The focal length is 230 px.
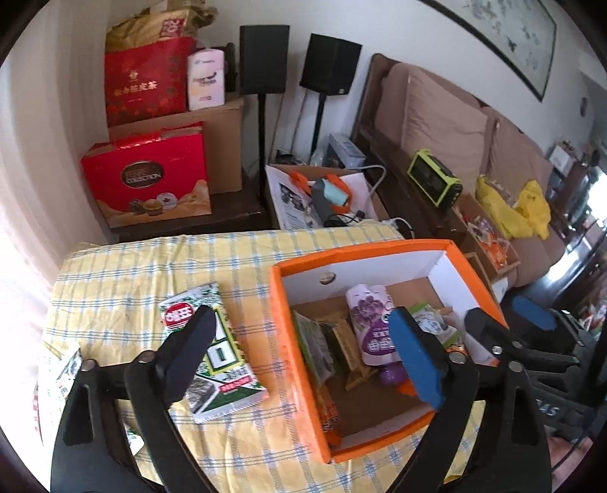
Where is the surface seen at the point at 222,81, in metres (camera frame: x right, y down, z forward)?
(-0.201, -0.412, 0.462)

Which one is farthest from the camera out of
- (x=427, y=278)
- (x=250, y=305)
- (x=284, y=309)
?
(x=427, y=278)

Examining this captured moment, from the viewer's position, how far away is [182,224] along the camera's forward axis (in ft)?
1.845

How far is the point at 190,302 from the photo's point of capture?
0.234 m

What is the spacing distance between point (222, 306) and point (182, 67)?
547 millimetres

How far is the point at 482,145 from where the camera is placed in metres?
0.796

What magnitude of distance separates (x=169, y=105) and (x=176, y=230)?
0.326 m

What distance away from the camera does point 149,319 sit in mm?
220

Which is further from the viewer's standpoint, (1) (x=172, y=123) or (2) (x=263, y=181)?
(2) (x=263, y=181)

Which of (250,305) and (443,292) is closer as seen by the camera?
(250,305)

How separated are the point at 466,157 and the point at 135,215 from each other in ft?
3.985

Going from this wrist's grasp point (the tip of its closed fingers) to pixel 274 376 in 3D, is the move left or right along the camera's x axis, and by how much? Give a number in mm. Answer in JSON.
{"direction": "left", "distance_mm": 27}

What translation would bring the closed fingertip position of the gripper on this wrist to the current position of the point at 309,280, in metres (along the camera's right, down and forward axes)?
(0.008, 0.003, 0.114)

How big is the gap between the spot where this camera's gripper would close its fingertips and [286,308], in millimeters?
55

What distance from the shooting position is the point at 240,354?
204 mm

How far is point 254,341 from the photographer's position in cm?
23.1

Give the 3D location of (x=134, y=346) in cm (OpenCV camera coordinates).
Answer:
(-18.7, 11.4, 19.4)

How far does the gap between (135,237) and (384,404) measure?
25.44 inches

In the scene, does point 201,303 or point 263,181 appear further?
point 263,181

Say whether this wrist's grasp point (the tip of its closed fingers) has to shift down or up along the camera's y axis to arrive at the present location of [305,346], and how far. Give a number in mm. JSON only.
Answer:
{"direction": "down", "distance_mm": 46}

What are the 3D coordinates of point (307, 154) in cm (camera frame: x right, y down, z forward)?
(2.7, -40.8, 100.9)

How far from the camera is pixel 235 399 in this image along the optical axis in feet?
0.575

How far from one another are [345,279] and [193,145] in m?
0.424

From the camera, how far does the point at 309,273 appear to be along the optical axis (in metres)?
0.238

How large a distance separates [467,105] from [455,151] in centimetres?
27.4

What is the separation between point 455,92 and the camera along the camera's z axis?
706 mm

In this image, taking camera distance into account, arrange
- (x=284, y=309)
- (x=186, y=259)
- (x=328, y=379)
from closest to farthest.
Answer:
(x=284, y=309), (x=328, y=379), (x=186, y=259)
